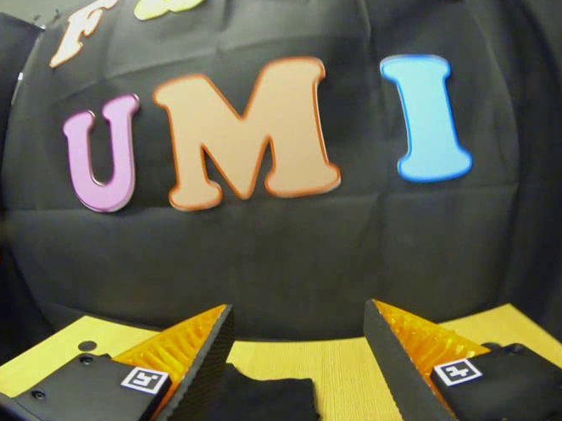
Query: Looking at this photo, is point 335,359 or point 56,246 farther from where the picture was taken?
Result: Point 56,246.
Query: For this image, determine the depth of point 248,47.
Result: 19.9 inches.
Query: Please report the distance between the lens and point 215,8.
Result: 20.0 inches.
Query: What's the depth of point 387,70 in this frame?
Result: 18.6 inches.
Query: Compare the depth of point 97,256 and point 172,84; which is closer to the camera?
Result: Point 172,84.
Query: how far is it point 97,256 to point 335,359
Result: 24.2 inches.
